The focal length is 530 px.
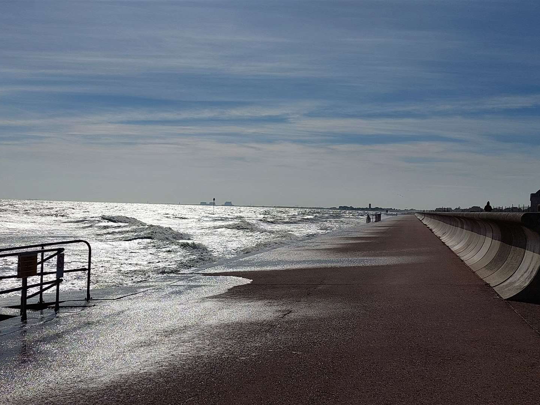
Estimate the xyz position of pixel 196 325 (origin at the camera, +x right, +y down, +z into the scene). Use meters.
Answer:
(-1.07, 1.78, 7.70)

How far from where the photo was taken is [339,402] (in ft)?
14.7

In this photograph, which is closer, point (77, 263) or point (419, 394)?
point (419, 394)

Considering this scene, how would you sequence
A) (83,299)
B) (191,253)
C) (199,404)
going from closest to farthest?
1. (199,404)
2. (83,299)
3. (191,253)

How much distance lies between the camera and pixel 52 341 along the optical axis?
6886 millimetres

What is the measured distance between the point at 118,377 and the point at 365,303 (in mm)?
4990

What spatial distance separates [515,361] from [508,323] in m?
1.87

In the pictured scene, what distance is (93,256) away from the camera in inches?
903

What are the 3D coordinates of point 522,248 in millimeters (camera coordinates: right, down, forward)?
(4422, 798, 9347)

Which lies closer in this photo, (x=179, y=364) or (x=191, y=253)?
(x=179, y=364)

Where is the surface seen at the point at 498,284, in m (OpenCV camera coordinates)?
(4.40, 1.58, 10.32)

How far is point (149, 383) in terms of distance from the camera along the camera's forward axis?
5046 mm

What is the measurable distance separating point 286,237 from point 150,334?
31.1 metres

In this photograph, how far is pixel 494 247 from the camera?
12113 millimetres

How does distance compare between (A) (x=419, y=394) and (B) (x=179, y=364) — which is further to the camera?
(B) (x=179, y=364)

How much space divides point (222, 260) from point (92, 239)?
2214 cm

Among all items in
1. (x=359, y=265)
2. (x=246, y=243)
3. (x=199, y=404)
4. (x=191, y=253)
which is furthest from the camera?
(x=246, y=243)

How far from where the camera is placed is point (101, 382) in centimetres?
512

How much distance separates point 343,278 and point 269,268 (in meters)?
3.32

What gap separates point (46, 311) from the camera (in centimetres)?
928

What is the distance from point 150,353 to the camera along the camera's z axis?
617 cm

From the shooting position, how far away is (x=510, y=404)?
4437 mm

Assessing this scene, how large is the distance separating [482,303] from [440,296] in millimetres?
927
